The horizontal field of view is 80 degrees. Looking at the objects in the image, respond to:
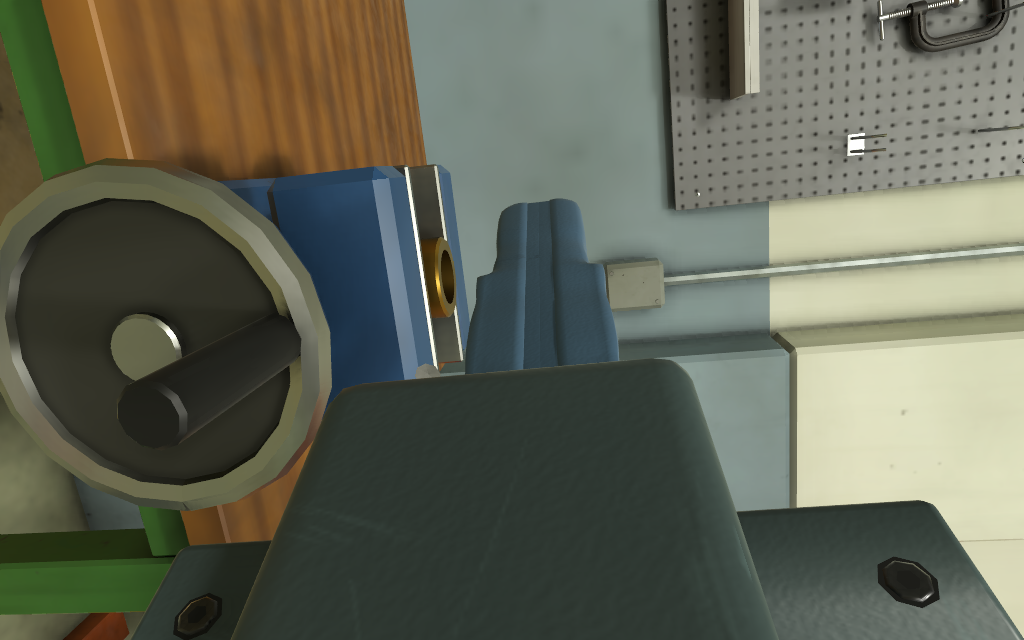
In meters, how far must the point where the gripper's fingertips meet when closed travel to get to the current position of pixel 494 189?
1.011

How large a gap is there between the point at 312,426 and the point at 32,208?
0.461 feet

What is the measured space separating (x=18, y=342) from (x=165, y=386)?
150 mm

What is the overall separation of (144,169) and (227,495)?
5.55 inches

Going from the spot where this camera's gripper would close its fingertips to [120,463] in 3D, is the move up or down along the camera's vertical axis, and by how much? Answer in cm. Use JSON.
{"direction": "down", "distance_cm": 9.0}

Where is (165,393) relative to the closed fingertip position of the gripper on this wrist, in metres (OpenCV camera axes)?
(-0.106, 0.046, 0.004)

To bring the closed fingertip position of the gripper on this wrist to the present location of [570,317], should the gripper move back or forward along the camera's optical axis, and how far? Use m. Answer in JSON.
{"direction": "back", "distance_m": 0.054}

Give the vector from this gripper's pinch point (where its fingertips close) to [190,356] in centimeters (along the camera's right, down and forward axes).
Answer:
(-11.0, 3.7, 2.5)

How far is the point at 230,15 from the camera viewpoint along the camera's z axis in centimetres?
45.2

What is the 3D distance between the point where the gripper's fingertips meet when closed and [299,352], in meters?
0.128

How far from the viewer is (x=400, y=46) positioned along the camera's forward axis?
91.0cm

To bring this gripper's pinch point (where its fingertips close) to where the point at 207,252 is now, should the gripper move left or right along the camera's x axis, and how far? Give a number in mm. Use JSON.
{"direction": "left", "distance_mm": 132}

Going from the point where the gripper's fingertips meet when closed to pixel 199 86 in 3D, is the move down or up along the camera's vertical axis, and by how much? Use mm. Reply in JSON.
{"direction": "up", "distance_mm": 132}

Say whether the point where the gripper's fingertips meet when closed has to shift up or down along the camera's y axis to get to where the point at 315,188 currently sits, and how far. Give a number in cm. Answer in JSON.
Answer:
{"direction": "up", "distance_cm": 3.5}

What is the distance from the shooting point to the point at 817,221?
110.7cm

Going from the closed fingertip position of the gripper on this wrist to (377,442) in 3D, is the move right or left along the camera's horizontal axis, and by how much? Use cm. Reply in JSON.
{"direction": "left", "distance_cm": 1.9}

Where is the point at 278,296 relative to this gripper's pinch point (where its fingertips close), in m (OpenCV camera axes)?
(-0.102, 0.016, 0.075)

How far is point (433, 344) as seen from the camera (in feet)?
1.099

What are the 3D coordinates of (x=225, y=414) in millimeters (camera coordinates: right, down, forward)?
(-125, 41, 263)

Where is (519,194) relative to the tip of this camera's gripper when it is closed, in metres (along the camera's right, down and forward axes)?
(0.006, -0.213, 0.983)
